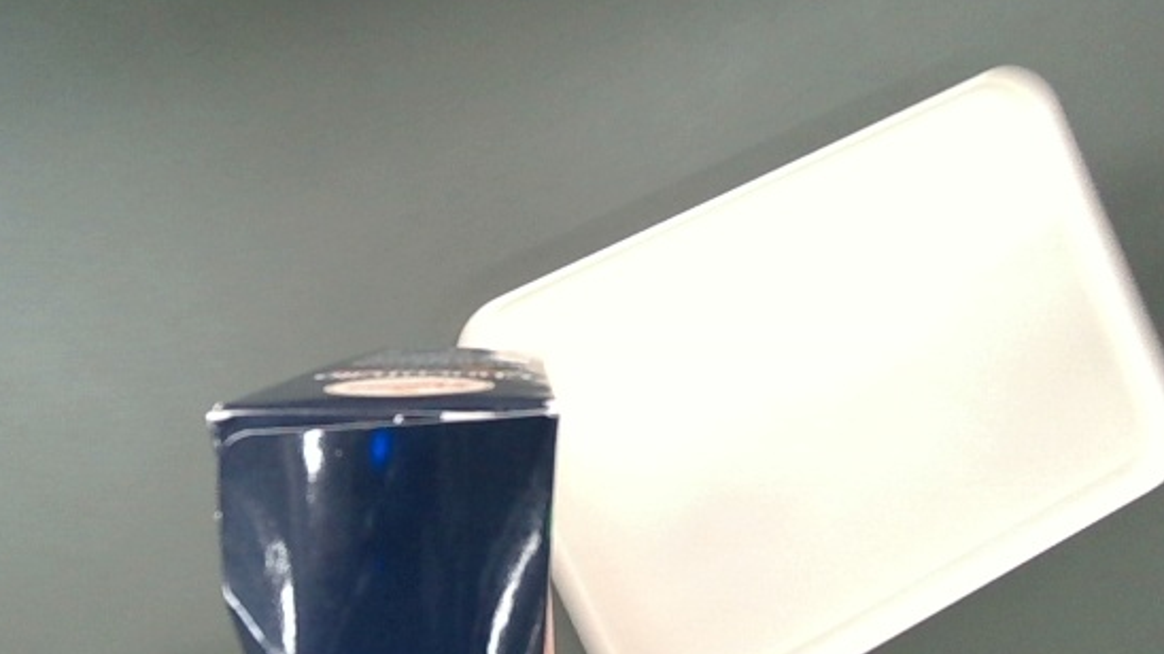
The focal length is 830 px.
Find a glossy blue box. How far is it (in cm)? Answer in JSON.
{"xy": [385, 480], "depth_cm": 9.2}
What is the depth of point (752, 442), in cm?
45.5
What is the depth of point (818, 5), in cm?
45.8
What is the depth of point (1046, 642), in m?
0.484
